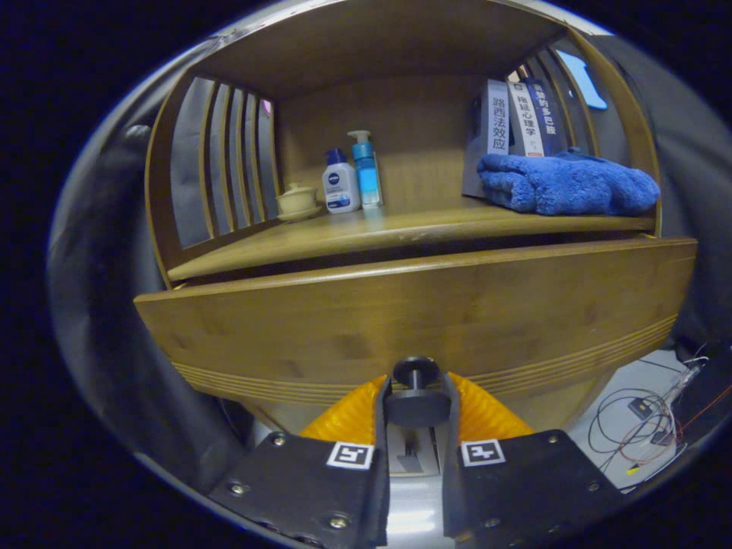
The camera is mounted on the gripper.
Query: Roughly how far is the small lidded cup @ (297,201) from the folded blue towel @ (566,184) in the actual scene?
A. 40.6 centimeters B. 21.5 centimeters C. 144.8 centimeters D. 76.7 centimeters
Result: A.
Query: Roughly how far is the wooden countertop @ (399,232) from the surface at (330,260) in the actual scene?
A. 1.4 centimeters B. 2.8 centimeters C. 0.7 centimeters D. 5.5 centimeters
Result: D.
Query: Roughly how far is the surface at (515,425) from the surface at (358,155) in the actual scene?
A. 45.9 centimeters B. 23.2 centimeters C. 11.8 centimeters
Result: A.
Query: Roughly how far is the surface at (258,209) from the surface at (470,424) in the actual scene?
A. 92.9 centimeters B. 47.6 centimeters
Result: B.
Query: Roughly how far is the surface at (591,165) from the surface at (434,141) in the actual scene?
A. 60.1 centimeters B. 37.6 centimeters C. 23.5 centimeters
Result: B.
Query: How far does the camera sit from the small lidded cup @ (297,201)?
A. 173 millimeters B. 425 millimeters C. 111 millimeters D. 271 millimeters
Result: B.
